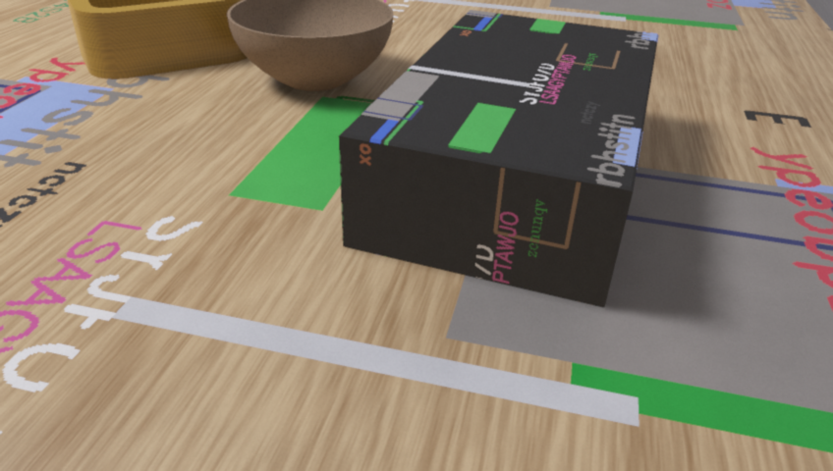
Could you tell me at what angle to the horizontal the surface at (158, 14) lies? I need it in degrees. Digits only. 90
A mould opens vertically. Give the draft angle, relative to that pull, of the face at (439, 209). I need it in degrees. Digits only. 0
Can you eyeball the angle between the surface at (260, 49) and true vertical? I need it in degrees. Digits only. 15
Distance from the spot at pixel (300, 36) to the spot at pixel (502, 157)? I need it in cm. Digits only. 14
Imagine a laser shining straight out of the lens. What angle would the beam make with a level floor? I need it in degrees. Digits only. 34
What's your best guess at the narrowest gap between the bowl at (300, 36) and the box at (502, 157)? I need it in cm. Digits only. 4
